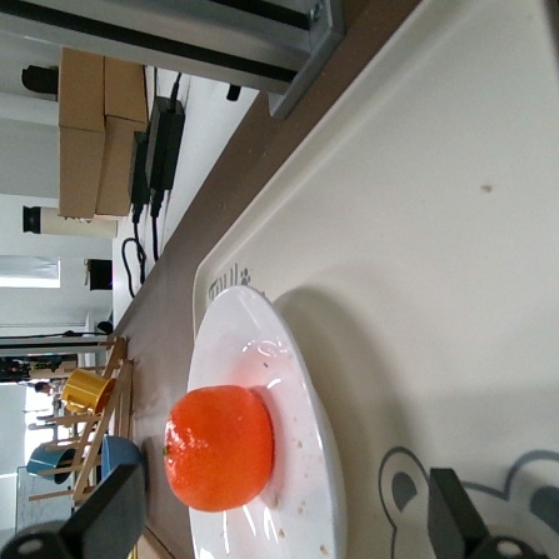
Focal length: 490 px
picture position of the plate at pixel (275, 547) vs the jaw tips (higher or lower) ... lower
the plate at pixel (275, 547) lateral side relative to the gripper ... left
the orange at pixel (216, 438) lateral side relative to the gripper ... left
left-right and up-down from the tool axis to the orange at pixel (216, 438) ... 4.5 centimetres to the left, then 2.4 centimetres down
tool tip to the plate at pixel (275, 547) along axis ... 11.3 centimetres
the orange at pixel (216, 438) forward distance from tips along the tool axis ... 9.3 centimetres
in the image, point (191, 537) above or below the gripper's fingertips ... below
